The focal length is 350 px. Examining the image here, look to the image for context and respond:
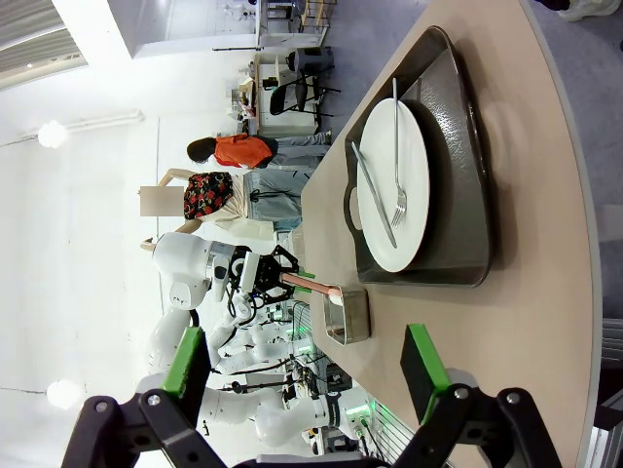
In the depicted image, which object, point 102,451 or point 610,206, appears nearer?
point 102,451

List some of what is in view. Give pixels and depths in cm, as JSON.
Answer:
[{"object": "tray", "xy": [462, 166], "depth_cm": 36.5}]

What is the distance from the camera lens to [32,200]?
3.69m

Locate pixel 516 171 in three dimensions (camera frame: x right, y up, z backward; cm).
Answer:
(18.9, 6.3, -28.7)

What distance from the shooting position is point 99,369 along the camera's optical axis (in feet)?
12.06

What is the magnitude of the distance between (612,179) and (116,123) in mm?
5138

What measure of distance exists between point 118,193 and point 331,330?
4.19m

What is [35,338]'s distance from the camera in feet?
11.35

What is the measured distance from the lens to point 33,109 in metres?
3.49

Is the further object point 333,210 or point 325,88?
point 325,88

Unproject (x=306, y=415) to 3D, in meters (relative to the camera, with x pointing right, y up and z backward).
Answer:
(-0.021, -0.580, -1.067)

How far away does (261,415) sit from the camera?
1.01m

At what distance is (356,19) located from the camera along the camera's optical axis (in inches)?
104.54

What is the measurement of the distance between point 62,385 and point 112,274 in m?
1.55

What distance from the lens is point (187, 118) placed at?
445.0 cm

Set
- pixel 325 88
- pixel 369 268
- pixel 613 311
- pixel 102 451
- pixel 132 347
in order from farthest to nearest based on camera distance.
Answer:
pixel 132 347
pixel 325 88
pixel 613 311
pixel 369 268
pixel 102 451

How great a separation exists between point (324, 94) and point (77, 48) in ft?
10.30

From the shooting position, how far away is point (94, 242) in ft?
12.78
